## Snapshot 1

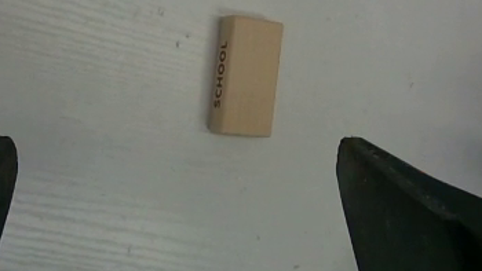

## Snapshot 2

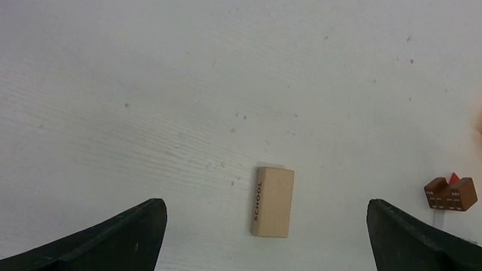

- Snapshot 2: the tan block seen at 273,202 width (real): 32 mm
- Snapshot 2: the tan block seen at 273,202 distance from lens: 288 mm
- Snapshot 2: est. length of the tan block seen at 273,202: 59 mm
